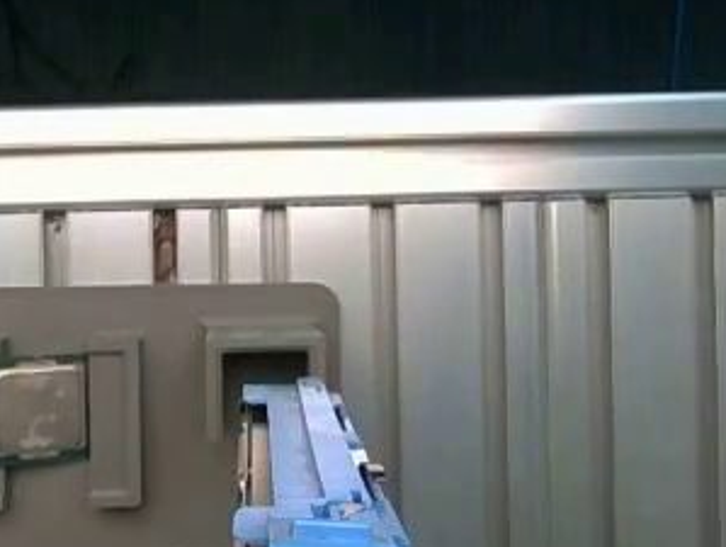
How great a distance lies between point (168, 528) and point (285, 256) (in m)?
0.105

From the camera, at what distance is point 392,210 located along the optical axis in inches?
14.03

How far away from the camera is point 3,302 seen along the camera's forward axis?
13.01 inches

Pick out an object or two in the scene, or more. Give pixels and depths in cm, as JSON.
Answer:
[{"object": "disk", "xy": [319, 511], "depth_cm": 14.4}, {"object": "processor chip", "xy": [35, 409], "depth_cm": 32.5}]

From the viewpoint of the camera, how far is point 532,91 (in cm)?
120.2

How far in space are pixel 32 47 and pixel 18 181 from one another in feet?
2.829

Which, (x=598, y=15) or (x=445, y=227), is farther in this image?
(x=598, y=15)

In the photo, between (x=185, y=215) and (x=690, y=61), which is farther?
(x=690, y=61)

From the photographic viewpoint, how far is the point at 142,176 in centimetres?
34.2

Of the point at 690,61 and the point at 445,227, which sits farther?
the point at 690,61

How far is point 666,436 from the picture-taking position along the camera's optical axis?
1.220 ft

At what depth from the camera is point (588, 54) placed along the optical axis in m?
1.207

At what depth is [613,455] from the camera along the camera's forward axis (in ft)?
1.217

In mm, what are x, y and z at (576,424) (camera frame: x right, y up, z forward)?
(78, -55, 368)

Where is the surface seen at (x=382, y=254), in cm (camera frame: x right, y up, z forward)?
(0.6, 0.7, 35.7)

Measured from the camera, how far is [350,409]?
1.162 ft

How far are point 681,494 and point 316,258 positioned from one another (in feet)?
0.531

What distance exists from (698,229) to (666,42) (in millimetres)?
927
